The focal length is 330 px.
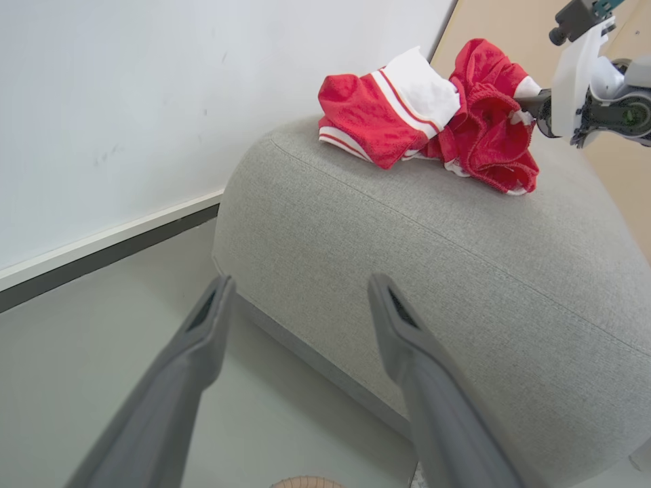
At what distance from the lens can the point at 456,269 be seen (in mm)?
338

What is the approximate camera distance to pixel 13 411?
343 mm

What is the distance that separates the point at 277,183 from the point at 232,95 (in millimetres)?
345

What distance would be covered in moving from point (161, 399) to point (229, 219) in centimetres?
39.8

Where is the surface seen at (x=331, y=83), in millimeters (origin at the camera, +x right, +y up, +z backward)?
(6, 184, -384)

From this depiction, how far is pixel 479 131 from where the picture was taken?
37.4 cm

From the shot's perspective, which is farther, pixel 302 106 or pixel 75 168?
pixel 302 106

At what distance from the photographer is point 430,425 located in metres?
0.064

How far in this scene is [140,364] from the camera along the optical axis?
17.64 inches

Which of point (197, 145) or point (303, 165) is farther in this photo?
point (197, 145)

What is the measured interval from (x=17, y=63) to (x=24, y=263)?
10.67 inches

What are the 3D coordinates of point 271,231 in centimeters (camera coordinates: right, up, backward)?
(-6.6, 1.5, -40.4)

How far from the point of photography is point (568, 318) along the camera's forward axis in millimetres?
316

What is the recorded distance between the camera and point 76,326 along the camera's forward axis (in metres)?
0.456

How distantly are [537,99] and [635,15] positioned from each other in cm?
114.4

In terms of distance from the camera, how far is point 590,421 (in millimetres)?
309

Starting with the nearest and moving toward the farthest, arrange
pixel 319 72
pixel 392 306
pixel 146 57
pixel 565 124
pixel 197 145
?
pixel 392 306
pixel 565 124
pixel 146 57
pixel 197 145
pixel 319 72

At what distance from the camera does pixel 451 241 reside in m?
0.346

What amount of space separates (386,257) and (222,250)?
242 mm

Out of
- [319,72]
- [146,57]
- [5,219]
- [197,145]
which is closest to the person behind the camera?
[5,219]

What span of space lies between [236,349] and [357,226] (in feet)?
1.019

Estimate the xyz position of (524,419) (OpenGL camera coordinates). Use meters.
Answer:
(0.199, -0.176, -0.331)

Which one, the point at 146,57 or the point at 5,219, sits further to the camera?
the point at 146,57
